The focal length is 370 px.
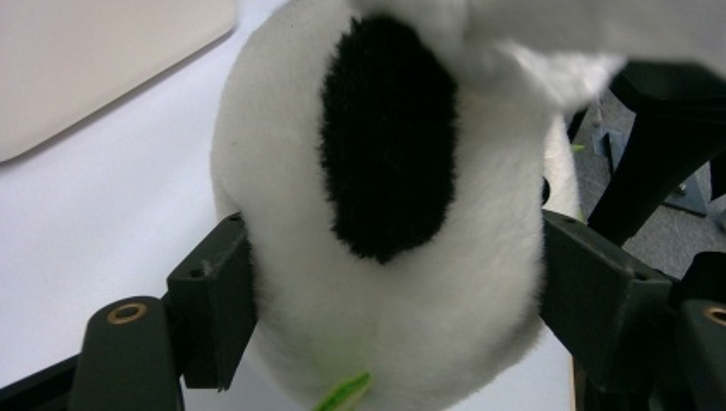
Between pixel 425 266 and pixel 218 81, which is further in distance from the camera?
pixel 218 81

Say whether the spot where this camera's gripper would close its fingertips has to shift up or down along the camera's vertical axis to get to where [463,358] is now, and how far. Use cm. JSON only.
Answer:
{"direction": "down", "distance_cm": 2.7}

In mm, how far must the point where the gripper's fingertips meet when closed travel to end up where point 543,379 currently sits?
142

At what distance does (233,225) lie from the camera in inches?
3.56

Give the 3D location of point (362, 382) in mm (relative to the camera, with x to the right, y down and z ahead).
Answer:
(0, 42, 88)

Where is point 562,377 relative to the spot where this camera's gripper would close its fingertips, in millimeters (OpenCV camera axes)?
(96, 83, 81)

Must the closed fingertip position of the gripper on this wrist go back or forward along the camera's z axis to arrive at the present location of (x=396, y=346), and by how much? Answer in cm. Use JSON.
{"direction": "back", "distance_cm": 2.5}

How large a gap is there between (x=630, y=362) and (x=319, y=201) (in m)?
0.068

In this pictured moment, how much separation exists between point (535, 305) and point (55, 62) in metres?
0.279

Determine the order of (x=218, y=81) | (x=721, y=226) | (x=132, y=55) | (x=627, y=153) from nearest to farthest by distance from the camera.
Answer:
(x=132, y=55) < (x=218, y=81) < (x=627, y=153) < (x=721, y=226)

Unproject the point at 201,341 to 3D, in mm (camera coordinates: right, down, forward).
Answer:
(-31, 26, 71)

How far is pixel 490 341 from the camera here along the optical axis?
8.4 cm

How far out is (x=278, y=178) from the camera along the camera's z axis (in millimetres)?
81

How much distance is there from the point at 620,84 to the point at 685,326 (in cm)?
34.5

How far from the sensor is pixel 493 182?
7.2cm

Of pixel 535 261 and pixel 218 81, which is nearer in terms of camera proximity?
pixel 535 261

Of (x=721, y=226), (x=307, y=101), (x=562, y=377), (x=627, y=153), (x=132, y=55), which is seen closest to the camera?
(x=307, y=101)

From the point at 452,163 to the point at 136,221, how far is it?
0.697ft

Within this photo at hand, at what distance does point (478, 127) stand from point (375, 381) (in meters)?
0.062

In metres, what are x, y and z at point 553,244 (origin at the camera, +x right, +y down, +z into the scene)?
(0.044, 0.009, 0.085)

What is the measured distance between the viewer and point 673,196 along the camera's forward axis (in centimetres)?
127.0

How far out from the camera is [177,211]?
0.739 ft

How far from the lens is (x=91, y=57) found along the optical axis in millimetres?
233

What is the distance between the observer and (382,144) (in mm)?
68

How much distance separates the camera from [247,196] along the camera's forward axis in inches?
3.44

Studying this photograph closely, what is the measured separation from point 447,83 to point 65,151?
275 mm

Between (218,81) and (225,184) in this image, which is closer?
(225,184)
